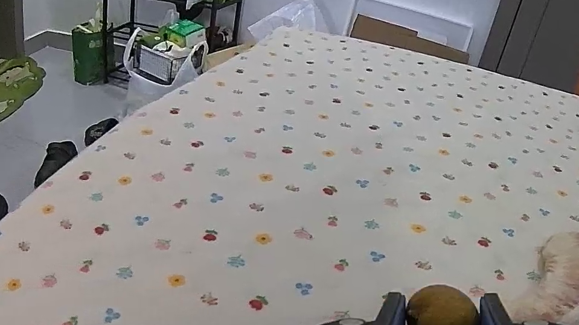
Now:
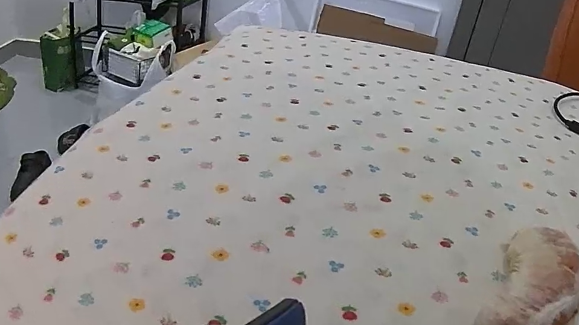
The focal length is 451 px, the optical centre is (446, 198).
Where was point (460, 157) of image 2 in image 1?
[497, 163]
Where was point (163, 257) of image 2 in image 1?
[206, 237]
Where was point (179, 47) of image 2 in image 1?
[211, 48]
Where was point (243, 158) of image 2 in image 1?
[287, 150]
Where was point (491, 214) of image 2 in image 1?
[526, 218]
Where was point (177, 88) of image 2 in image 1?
[220, 80]
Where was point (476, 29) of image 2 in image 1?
[508, 44]
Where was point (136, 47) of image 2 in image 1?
[169, 45]
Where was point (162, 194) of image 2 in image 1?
[205, 178]
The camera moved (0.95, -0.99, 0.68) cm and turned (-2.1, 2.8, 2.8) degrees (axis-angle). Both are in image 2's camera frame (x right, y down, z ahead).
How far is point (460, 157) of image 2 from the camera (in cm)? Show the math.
In image 1: (497, 163)
Lens distortion: small
Without the rotation = (497, 163) rotated by (2.1, -2.8, -2.8) degrees = (473, 145)
Shift in x = 473 - 460 = 13 px
Pixels from centre = 473 - 446 = 27 px
Depth = (focal length × move right - pixels from centre × move ahead) / shift = (451 × 0.95 - 27 × 0.68) / 13 = (428.45 - 18.36) / 13 = 410.09 / 13 = 31.5 cm
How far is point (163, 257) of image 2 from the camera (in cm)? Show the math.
In image 1: (206, 237)
Lens distortion: too large to triangulate
Depth ≈ 17.5 cm
